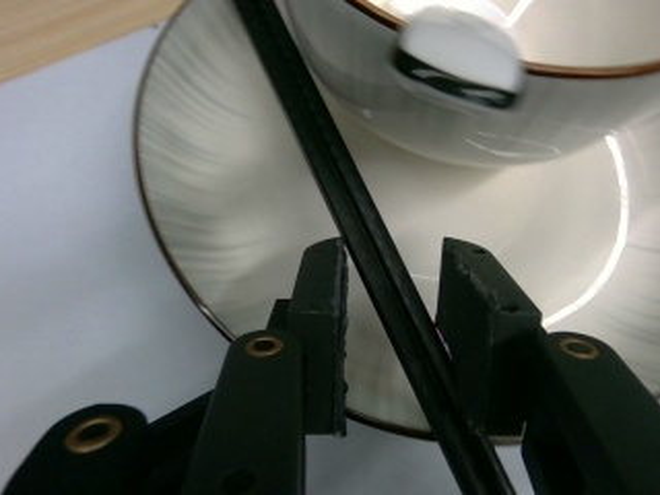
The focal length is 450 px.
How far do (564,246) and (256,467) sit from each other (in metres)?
0.125

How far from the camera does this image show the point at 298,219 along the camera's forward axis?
140mm

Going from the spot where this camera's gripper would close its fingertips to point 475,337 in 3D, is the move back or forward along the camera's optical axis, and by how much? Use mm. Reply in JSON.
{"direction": "back", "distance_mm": 37}

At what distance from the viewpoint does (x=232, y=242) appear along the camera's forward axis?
0.129m

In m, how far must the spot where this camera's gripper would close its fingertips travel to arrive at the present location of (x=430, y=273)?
0.025

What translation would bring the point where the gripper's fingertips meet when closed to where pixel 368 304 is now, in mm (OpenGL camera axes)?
(-6, -7, -3)

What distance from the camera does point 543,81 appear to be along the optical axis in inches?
3.09

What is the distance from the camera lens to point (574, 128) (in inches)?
3.70

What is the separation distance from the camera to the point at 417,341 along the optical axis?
0.089m

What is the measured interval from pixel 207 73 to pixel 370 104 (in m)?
0.065

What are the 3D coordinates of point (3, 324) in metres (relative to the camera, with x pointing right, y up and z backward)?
(-0.092, -0.022, -0.131)

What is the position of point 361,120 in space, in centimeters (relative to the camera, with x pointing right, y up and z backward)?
(0.8, 3.0, -10.6)

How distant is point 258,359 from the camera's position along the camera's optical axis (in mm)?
65

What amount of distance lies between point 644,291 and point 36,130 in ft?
0.661

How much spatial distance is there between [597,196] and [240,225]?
118 mm

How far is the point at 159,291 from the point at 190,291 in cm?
4.0

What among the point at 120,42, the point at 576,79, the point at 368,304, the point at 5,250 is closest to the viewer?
the point at 576,79

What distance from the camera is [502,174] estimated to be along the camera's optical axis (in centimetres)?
15.0

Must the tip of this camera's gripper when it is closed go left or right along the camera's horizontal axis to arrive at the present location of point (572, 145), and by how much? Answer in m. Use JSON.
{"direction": "right", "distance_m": 0.042}

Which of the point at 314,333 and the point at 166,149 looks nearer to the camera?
the point at 314,333

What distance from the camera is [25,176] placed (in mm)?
150

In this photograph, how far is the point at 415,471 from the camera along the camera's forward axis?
11.9 centimetres

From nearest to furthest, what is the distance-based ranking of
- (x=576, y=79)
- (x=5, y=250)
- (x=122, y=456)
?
1. (x=122, y=456)
2. (x=576, y=79)
3. (x=5, y=250)

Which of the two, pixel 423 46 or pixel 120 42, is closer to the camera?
pixel 423 46

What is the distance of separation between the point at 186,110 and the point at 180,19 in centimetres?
2.7

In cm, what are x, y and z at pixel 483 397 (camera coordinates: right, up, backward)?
(2.5, -2.5, -7.2)
